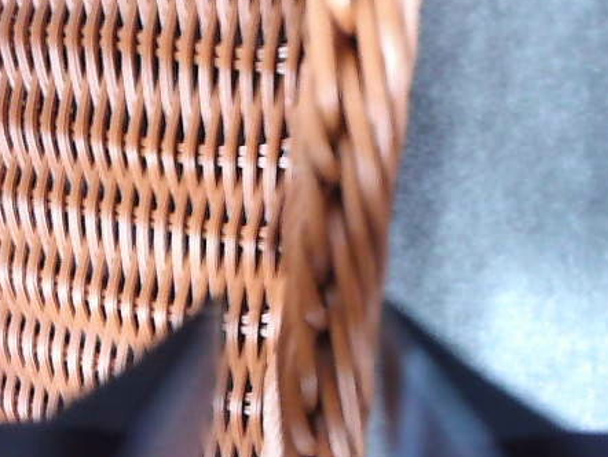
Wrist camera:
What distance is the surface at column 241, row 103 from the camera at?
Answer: 14.9 centimetres
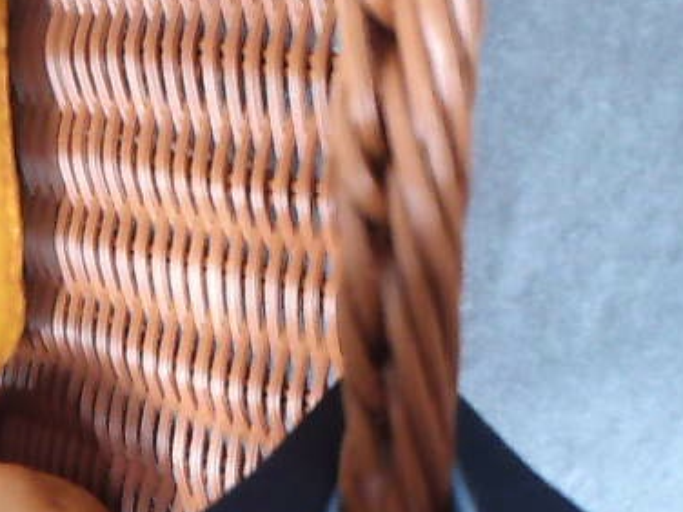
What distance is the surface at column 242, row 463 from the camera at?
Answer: 19.7 centimetres
